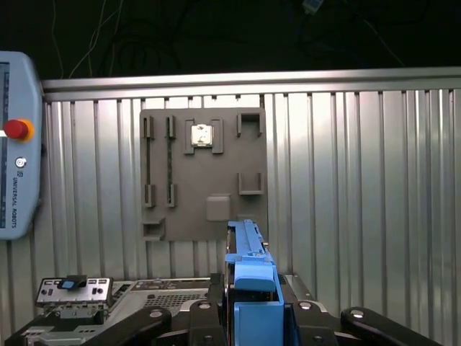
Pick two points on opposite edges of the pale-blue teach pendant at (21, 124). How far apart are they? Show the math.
Actual span ≈ 28.9 cm
Edge pixels: (21, 52), (21, 236)
Span in the image = 236 - 52 = 184 px
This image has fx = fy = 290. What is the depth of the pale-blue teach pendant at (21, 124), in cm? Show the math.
Depth = focal length * actual span / span in the image = 290 * 28.9 / 184 = 45.5 cm
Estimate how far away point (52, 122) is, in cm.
47.7
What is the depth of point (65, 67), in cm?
131.0
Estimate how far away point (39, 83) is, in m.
0.457
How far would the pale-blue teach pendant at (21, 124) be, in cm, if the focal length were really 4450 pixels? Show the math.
Depth = focal length * actual span / span in the image = 4450 * 28.9 / 184 = 698.9 cm
